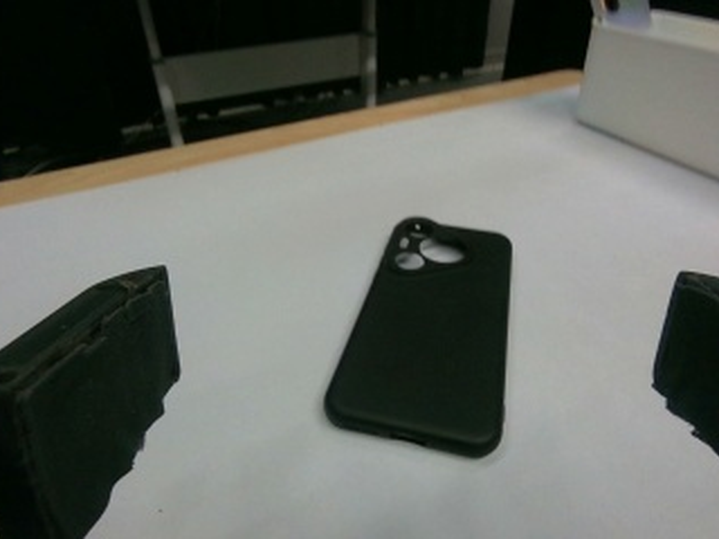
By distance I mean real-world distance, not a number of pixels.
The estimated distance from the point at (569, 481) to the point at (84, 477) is 0.184 metres.
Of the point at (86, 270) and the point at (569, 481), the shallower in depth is the point at (569, 481).
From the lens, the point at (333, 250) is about 0.320 metres away.
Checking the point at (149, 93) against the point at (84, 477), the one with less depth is the point at (84, 477).
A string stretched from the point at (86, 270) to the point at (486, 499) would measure 0.262 metres.
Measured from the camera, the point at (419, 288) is 0.274 metres away.
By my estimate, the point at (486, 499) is 0.187 metres from the camera.
